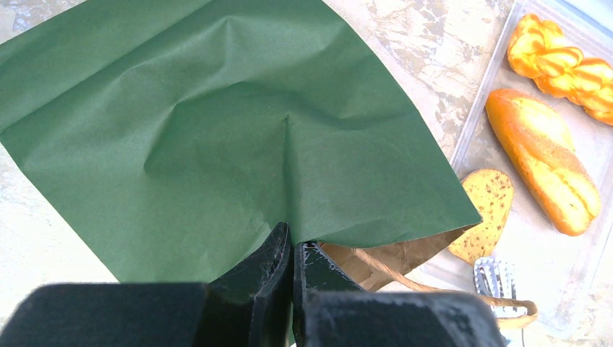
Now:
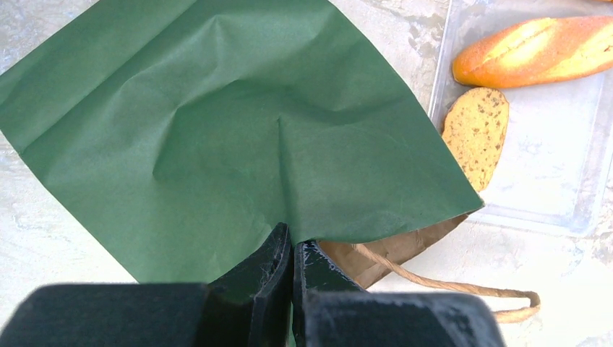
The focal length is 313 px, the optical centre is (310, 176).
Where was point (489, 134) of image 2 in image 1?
[493, 214]
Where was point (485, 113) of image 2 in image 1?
[491, 193]
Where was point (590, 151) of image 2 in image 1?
[576, 253]
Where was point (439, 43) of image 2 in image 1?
[461, 123]
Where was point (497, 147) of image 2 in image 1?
[498, 227]
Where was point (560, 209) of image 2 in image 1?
[543, 303]
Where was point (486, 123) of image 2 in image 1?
[491, 203]
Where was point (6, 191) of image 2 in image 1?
out of view
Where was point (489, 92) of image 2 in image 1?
[498, 174]
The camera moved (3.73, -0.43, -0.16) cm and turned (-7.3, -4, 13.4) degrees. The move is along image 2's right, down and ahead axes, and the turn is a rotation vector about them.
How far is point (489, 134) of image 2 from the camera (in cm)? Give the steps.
Match in image 1: (493, 214)
Lens distortion: small
Without the rotation = (493, 214) rotated by (7.3, 4, -13.4) degrees = (523, 127)
Disparity in x = 523 − 489 = 34 px
Pixels from centre = 523 − 310 = 213 px
Depth = (focal length × move right − pixels from centre × move ahead) / disparity = (313 × 3.73 − 213 × (-0.16)) / 34 = (1167.49 − (-34.08)) / 34 = 1201.57 / 34 = 35.3 cm
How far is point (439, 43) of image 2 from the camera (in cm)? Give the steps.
Match in image 1: (461, 123)
Lens distortion: small
Without the rotation = (461, 123) rotated by (7.3, 4, -13.4) degrees = (473, 39)
Disparity in x = 473 − 439 = 34 px
Pixels from centre = 473 − 310 = 163 px
Depth = (focal length × move right − pixels from centre × move ahead) / disparity = (313 × 3.73 − 163 × (-0.16)) / 34 = (1167.49 − (-26.08)) / 34 = 1193.57 / 34 = 35.1 cm
